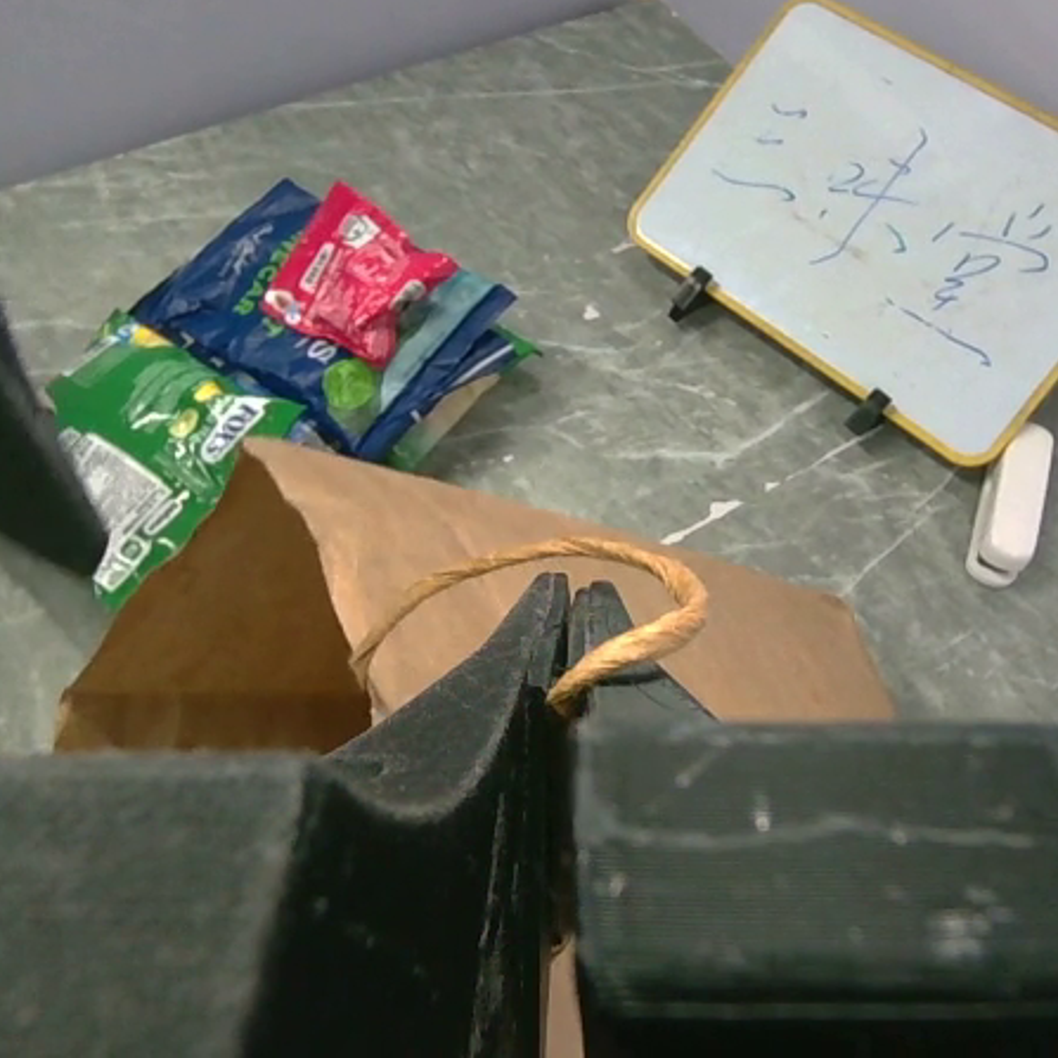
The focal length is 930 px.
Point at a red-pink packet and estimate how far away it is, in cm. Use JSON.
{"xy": [353, 271], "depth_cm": 53.4}
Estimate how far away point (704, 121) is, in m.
0.652
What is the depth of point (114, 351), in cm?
53.3
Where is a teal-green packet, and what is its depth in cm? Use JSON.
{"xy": [155, 424], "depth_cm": 49.5}
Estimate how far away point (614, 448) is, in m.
0.591
